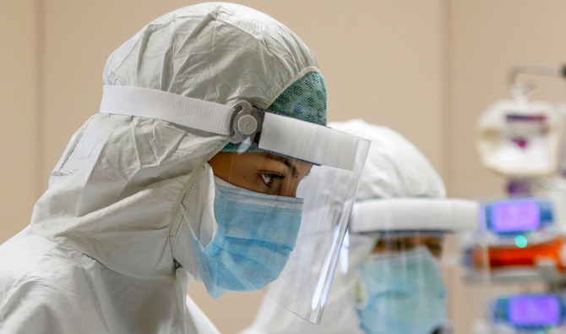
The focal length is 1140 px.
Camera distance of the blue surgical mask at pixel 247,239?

1.20 m

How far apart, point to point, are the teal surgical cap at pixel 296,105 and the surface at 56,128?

0.46 m

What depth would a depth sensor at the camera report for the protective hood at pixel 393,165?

1.82 m

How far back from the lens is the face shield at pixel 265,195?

1.19 m

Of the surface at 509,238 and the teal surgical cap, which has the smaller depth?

The teal surgical cap

